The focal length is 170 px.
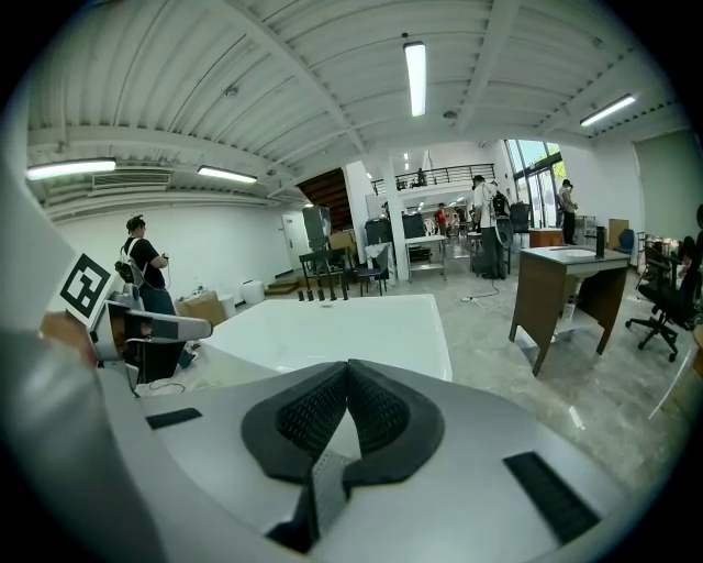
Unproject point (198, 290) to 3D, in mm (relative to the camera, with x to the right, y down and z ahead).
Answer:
(-2674, 233, 2339)

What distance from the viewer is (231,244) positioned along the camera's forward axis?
3.332 m

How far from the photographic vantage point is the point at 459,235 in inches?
148.68

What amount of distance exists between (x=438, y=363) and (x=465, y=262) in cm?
357.1

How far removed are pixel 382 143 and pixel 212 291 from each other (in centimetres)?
412.9

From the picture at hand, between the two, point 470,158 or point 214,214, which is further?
point 470,158

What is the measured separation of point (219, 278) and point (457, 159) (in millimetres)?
6772

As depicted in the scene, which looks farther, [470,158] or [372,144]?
[470,158]

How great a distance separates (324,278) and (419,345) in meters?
3.200

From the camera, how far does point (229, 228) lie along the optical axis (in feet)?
10.737

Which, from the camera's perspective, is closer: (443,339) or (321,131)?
(443,339)

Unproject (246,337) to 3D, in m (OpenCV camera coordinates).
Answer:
(-0.781, 0.451, 1.108)

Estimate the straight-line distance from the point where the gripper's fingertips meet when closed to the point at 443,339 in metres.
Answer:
0.603

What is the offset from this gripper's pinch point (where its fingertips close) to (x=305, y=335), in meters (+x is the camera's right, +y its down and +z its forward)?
(-0.331, 0.400, 1.124)

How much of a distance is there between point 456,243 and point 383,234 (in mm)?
2121

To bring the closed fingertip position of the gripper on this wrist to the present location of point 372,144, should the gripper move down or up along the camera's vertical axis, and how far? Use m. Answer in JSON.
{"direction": "up", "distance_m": 2.642}

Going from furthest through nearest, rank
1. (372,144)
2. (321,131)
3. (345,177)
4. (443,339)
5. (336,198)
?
(336,198)
(345,177)
(372,144)
(321,131)
(443,339)

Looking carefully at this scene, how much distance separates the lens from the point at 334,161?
298.8 cm

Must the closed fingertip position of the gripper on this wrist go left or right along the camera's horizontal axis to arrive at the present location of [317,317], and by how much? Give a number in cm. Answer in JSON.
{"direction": "left", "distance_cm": 21.9}

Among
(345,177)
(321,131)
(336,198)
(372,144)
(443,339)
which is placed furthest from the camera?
(336,198)

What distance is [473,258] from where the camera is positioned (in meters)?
2.768

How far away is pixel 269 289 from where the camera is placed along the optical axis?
400.6cm

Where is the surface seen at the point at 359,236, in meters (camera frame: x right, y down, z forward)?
(0.232, -0.910, 3.635)

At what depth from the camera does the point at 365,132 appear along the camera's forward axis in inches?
94.84

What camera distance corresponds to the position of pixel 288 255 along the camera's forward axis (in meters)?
5.107

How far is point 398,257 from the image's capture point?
3.125 meters

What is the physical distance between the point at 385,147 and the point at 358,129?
64.7 cm
